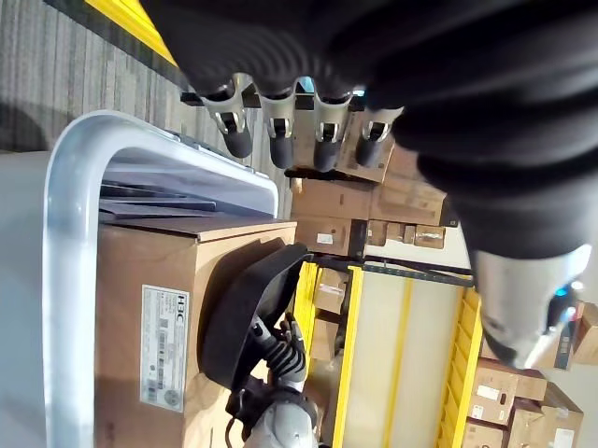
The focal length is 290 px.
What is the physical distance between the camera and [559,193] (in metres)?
0.074

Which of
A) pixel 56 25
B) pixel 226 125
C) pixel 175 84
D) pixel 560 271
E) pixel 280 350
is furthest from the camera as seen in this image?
pixel 175 84

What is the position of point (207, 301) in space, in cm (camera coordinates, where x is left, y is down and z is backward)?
(9.4, 5.8, -28.2)

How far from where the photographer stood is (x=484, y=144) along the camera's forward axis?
0.233 feet

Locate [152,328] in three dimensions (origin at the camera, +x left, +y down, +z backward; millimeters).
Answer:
(138, 79, -265)

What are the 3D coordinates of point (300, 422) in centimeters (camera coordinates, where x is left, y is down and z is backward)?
(0.5, 18.5, -29.8)

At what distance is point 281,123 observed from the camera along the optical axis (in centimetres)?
15.2

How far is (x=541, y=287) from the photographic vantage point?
4.05 inches

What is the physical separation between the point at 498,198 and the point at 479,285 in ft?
0.175

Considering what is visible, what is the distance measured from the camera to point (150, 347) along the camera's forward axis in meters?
0.268

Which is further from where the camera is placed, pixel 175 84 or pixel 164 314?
pixel 175 84

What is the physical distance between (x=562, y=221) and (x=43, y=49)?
830 mm

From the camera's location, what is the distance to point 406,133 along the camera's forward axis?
8.0 cm

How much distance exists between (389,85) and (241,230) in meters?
0.278

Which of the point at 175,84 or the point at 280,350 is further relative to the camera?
the point at 175,84

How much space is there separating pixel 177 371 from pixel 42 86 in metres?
0.654

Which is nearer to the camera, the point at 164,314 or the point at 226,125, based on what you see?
the point at 226,125

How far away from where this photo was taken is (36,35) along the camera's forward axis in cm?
53.5

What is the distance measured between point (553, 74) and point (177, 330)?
0.286 metres

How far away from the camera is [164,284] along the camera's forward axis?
25.7 centimetres

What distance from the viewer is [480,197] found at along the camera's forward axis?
8.5 centimetres

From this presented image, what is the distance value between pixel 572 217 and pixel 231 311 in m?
0.262

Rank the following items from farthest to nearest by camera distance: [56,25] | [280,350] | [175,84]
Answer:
[175,84] → [56,25] → [280,350]
